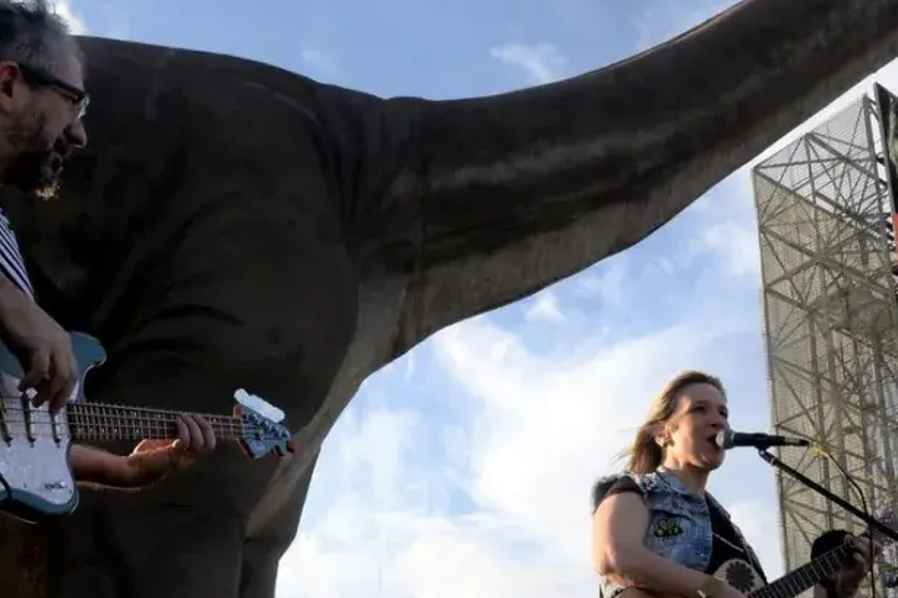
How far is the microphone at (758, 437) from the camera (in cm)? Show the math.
Edge pixels: (717, 439), (809, 440)
Physical span across the line of sight ≈ 21.5 cm
Span in pixels = sqrt((809 - 717)^2 + (440 - 439)^2) = 92 px
Focal length ≈ 1280 px
Depth = focal length * physical span / span in pixels = 1280 * 21.5 / 92 = 299.1 cm
